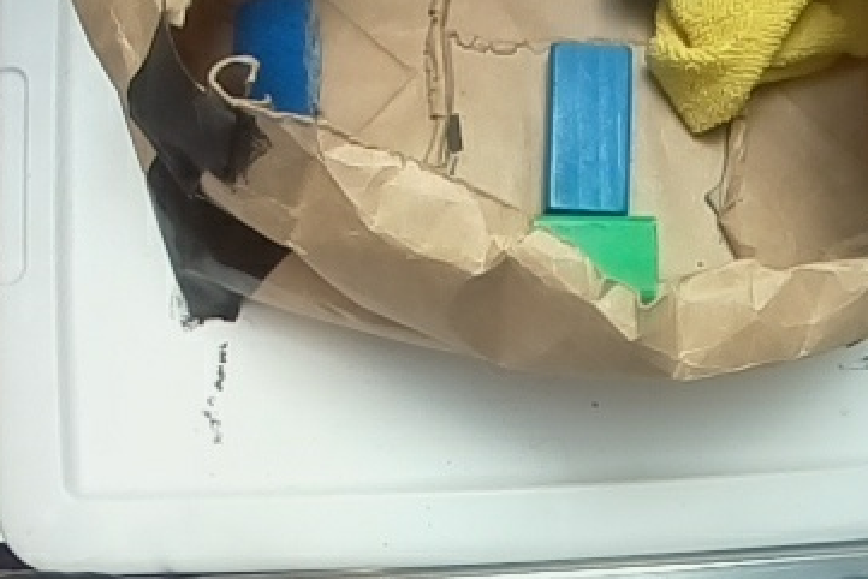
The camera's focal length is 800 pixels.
Question: From the image, estimate how long the blue block at [590, 73] really is.
Answer: 6.0 cm

Question: How wide do my fingers need to spread to hold the blue block at [590, 73]?
Answer: 2.8 cm

Question: Say the depth of the blue block at [590, 73].
Answer: 27.4 cm

